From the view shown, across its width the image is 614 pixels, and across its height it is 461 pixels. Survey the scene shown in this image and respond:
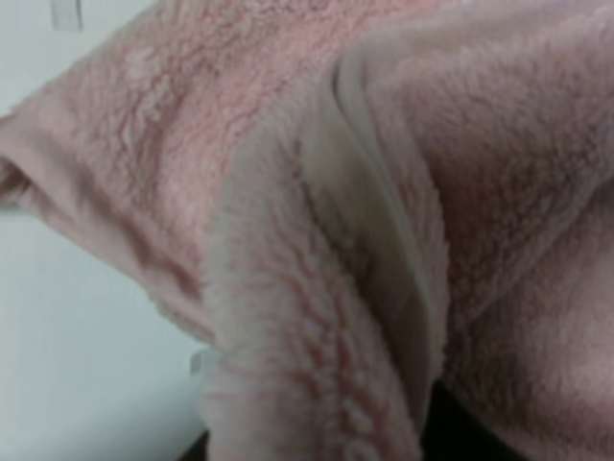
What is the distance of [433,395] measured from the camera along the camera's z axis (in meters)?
0.095

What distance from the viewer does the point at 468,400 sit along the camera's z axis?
143 mm
